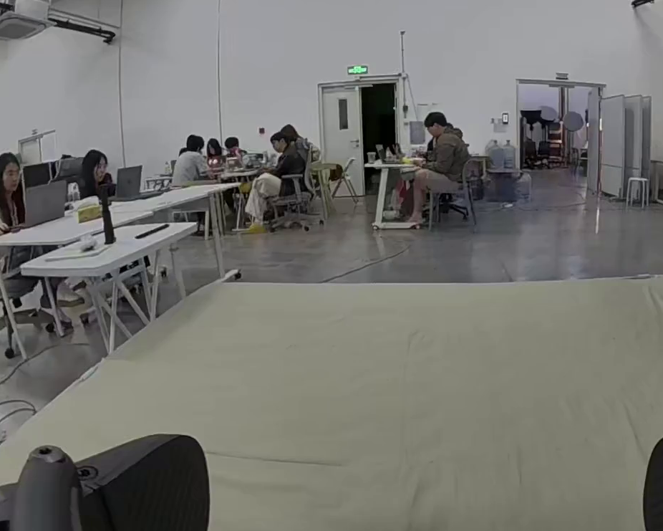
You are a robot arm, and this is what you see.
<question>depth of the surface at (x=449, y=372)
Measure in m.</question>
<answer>roughly 0.87 metres</answer>
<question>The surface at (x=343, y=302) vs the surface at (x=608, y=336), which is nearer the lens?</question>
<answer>the surface at (x=608, y=336)</answer>
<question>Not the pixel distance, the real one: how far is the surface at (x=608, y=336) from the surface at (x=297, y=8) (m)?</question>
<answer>roughly 7.39 metres</answer>
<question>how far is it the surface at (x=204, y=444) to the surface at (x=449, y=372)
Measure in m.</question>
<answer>roughly 0.54 metres</answer>
